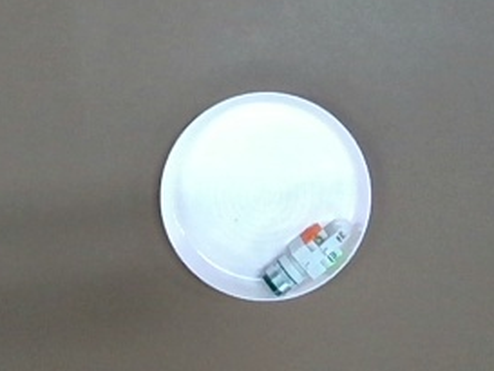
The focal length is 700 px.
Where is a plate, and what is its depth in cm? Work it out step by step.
Location: (263, 167)
Endpoints: (160, 196), (370, 196)
Size in pixels = 370 - 160 = 210 px
Real size ≈ 18.5 cm
Distance = focal length · real size / size in pixels = 700 · 18.5 / 210 = 61.7 cm
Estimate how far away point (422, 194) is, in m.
0.627
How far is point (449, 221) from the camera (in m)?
0.628
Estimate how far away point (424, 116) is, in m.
0.622
